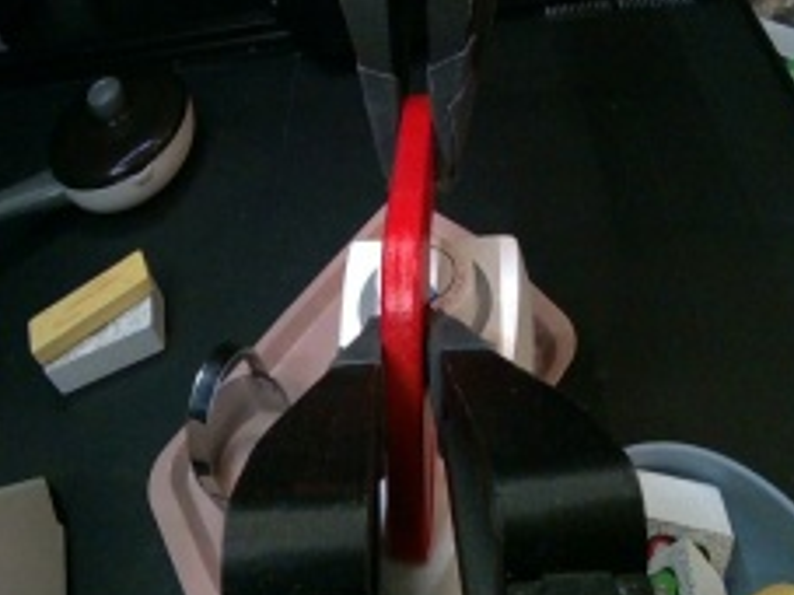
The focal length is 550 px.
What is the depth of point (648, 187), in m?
0.318
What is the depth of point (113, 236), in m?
0.373
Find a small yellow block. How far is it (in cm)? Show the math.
Position in the image: (106, 295)
Edge pixels: (78, 291), (100, 323)
Span in the image = √((100 - 78)² + (323 - 291)²) = 39 px
Real span ≈ 2.1 cm
Distance from the camera = focal length × real span / span in the image = 550 × 2.1 / 39 = 29.6 cm
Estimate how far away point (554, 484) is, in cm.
7.3
